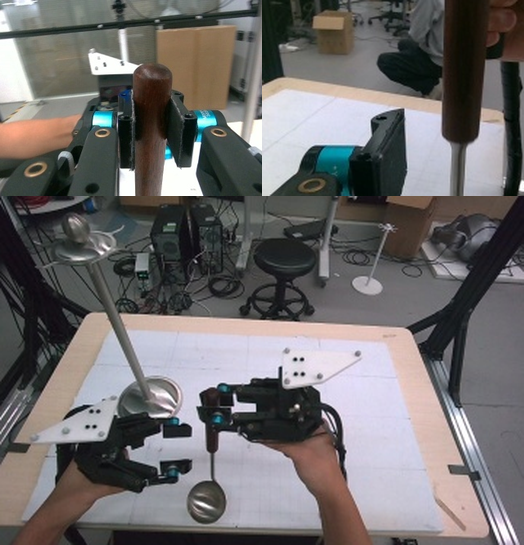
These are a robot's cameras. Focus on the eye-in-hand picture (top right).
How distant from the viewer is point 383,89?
7.856ft

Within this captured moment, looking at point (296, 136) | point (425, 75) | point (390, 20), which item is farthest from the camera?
point (390, 20)

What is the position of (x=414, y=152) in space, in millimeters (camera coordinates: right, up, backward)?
(37, -91, -486)

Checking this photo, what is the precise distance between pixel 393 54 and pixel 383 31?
2.361 m

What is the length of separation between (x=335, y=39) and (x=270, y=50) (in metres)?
1.694

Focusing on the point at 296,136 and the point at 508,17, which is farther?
the point at 296,136

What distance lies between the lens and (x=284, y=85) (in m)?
0.752

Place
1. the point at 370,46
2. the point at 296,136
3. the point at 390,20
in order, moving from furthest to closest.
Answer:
the point at 390,20 → the point at 370,46 → the point at 296,136

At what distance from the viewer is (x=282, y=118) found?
59.3cm

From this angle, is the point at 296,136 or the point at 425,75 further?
the point at 425,75

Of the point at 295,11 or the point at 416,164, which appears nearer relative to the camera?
the point at 416,164

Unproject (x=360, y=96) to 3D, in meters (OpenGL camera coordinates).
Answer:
(-0.071, 0.004, -0.704)

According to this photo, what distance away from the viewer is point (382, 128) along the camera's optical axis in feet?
0.307

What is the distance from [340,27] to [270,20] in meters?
1.630

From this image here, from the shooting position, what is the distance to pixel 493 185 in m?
0.404

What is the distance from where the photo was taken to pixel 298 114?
0.608m

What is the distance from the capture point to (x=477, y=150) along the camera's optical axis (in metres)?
0.489

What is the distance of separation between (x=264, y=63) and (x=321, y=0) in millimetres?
2817

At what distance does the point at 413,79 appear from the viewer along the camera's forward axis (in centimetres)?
204.1

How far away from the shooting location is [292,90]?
0.717 m

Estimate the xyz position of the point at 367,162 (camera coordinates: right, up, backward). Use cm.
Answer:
(-0.6, -1.7, -7.6)

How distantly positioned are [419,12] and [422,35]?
143mm

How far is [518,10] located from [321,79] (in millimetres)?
2441
